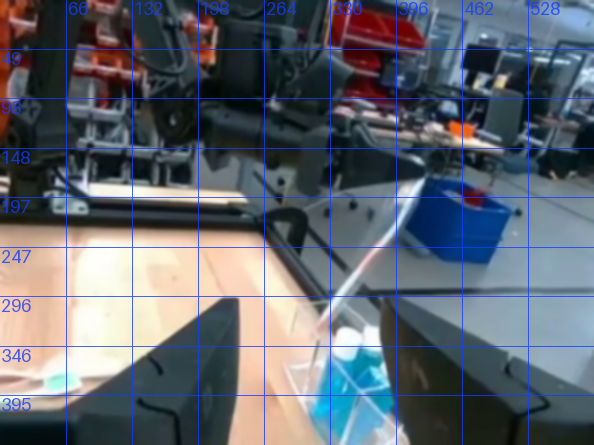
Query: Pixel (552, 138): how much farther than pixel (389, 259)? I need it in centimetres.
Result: 264.3 centimeters
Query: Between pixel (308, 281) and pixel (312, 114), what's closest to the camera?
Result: pixel (312, 114)
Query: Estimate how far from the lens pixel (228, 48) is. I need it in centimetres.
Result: 44.2 centimeters
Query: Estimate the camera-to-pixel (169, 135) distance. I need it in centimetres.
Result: 47.8 centimeters
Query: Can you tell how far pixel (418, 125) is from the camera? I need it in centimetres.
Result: 291.7 centimeters
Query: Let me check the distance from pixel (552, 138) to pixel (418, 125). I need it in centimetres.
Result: 349.0 centimeters
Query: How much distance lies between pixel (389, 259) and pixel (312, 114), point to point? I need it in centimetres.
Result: 260.9 centimeters
